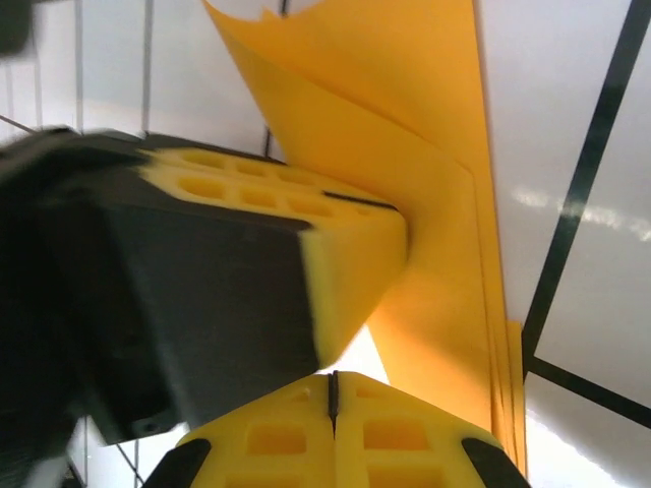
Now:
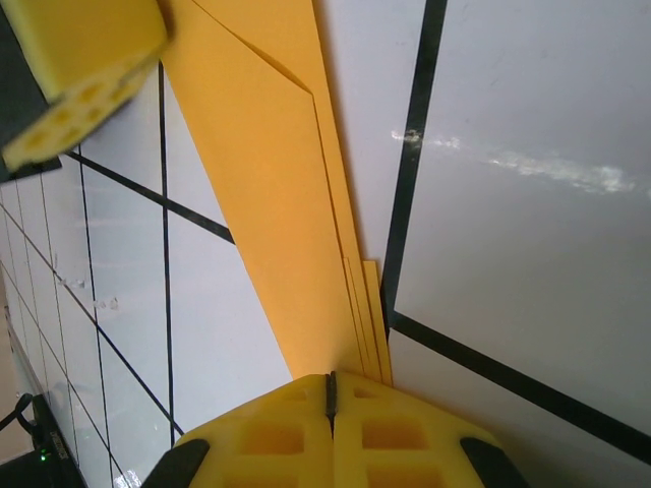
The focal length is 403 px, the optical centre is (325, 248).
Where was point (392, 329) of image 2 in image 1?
[529, 372]
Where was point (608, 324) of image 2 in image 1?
out of view
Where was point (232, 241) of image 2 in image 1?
hidden
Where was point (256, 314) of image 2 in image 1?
[365, 349]
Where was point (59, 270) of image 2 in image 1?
hidden
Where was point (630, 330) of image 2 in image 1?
out of view
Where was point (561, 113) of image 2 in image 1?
out of view
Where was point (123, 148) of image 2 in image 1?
hidden
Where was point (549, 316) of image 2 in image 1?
out of view
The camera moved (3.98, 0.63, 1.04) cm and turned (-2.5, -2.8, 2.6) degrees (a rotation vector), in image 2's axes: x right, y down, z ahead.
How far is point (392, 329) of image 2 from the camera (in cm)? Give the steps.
Match in image 1: (529, 372)
Lens distortion: small
Without the rotation = (529, 372) rotated by (2.5, 2.8, -2.6) degrees = (557, 346)
Parallax in x = 557 - 392 = 165 px
Pixels from centre = 557 - 325 = 232 px
Depth = (focal length * move right - pixels from centre * move ahead) / parallax = (403 * 3.98 - 232 * 1.04) / 165 = (1603.94 - 241.28) / 165 = 1362.66 / 165 = 8.3 cm
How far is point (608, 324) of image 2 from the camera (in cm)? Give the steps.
Match in image 1: out of view, so can't triangulate
Estimated depth: about 5.4 cm
